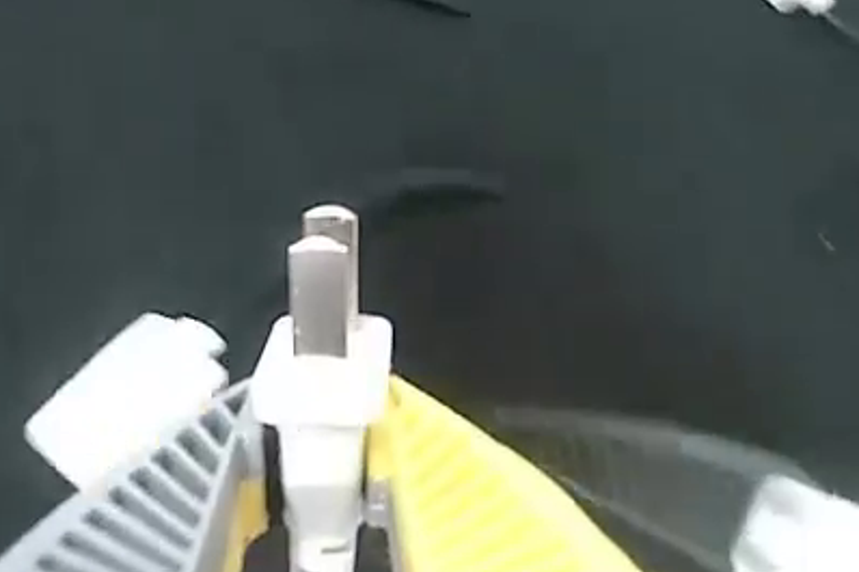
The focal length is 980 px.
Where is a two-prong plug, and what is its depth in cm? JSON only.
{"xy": [318, 355], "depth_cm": 12.1}
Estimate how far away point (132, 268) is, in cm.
31.2
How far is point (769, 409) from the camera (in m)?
0.371
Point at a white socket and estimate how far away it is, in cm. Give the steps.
Pixel: (124, 396)
Edges: (51, 465), (211, 328)
Size in the image = sqrt((211 - 51)**2 + (465 - 328)**2) = 211 px
Physical size ~ 6.3 cm
Depth = focal length * physical size / size in the image = 980 * 6.3 / 211 = 29.3 cm
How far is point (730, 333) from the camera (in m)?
0.377
